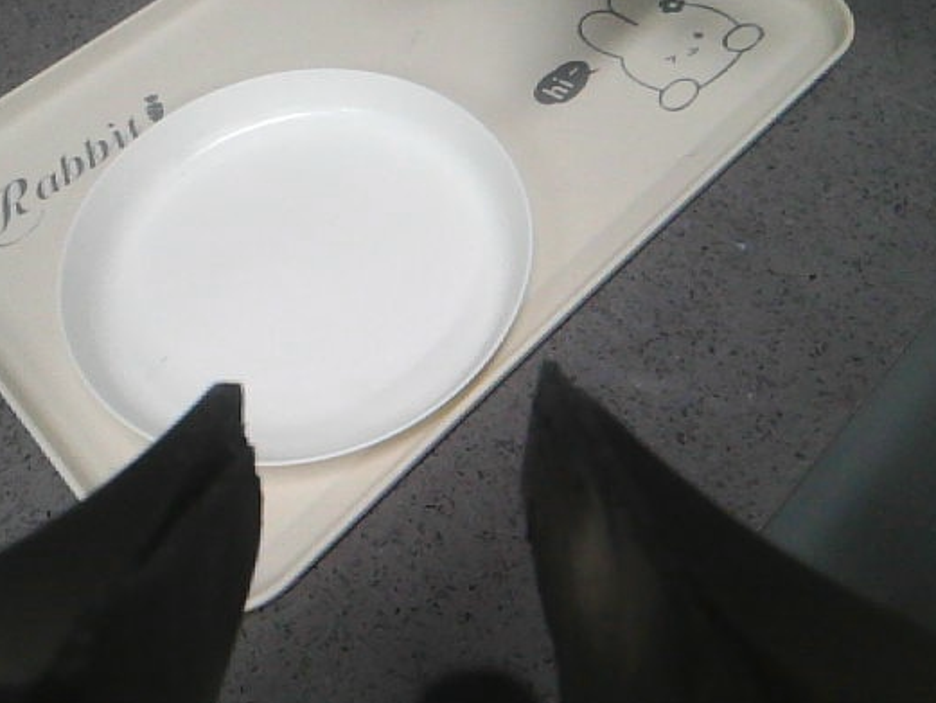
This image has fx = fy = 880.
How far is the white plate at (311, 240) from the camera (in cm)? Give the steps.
Actual size ≈ 18.3 cm
Opposite edges: (63, 324), (527, 208)
Apparent size = √((527 - 63)² + (324 - 208)²) = 478 px
Depth = focal length × actual size / apparent size = 880 × 18.3 / 478 = 33.7 cm
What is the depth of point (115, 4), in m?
0.472
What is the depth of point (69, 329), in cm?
33.2
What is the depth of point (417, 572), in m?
0.286
